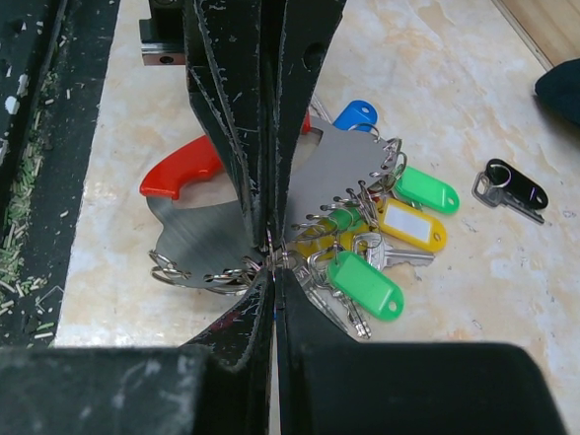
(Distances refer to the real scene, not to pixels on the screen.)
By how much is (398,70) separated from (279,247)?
0.194 meters

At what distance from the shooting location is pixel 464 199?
0.253 m

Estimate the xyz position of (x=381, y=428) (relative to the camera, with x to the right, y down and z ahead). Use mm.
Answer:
(7, 17, 30)

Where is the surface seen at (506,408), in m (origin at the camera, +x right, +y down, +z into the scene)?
(0.018, 0.016, 0.031)

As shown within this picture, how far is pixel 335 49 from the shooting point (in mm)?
285

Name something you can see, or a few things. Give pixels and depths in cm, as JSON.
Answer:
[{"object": "black fob", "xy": [510, 186], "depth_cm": 25.7}, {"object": "red handle", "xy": [181, 175], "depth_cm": 20.3}]

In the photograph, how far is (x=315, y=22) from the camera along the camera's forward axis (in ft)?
0.388

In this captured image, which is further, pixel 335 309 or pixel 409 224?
pixel 409 224

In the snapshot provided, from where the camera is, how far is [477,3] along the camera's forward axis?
0.343 m

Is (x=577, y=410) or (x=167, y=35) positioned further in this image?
(x=577, y=410)

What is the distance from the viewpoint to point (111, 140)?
0.723 ft

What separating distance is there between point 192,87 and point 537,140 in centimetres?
25.5

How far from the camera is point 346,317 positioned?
8.08 inches

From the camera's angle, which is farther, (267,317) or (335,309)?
(335,309)

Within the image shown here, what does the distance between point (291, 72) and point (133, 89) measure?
0.492 feet

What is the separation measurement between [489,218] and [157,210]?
0.204 meters

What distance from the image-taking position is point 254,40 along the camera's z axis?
0.115 metres

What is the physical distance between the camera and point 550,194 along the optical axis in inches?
10.59
